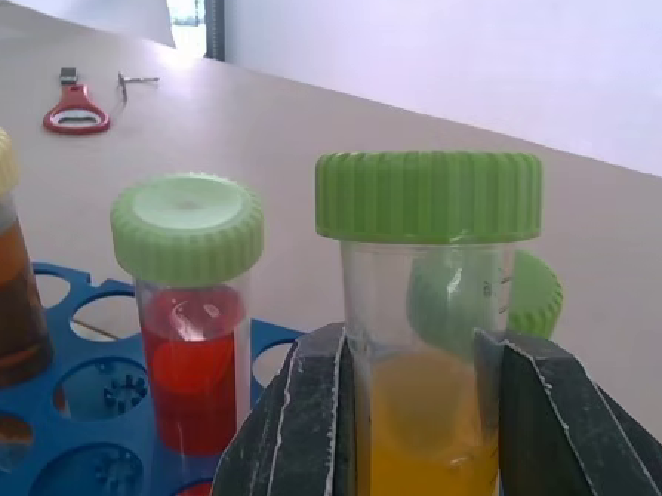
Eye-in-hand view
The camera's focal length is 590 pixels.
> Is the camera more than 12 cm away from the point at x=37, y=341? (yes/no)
Yes
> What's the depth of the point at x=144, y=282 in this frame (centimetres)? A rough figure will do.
~13 cm
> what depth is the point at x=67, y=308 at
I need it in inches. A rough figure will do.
~8 in
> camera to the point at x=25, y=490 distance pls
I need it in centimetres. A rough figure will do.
~14 cm
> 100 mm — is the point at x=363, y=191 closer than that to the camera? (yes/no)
Yes
